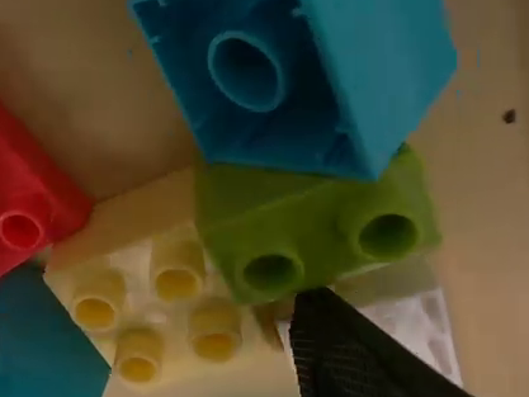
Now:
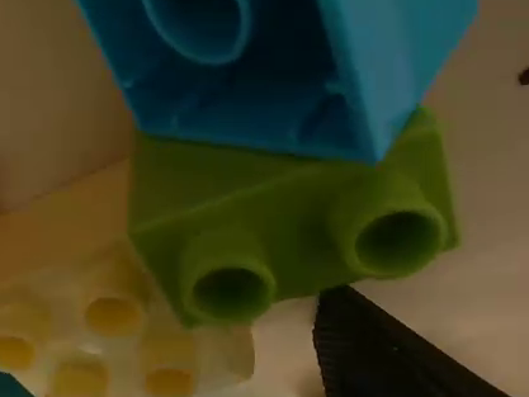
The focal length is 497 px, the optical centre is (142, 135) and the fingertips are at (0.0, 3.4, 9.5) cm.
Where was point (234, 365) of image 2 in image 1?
[268, 337]
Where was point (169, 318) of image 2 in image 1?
[223, 291]
